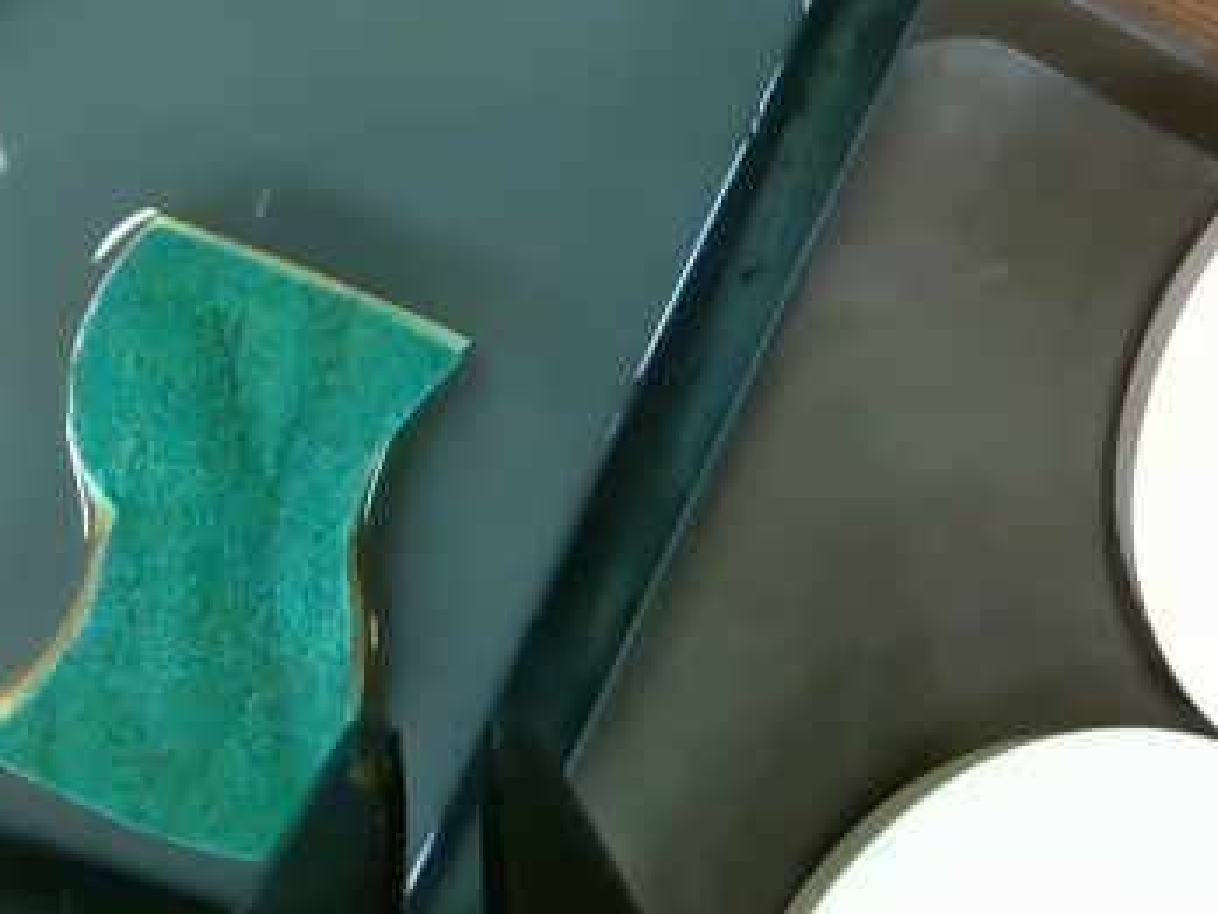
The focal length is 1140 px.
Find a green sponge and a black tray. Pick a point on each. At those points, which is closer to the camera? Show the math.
Green sponge: pixel (257, 372), depth ≈ 21.7 cm
Black tray: pixel (894, 628), depth ≈ 27.2 cm
Comparison: 21.7 < 27.2
Closer to the camera: green sponge
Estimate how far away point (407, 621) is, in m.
0.254
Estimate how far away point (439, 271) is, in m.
0.247
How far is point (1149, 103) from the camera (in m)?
0.261
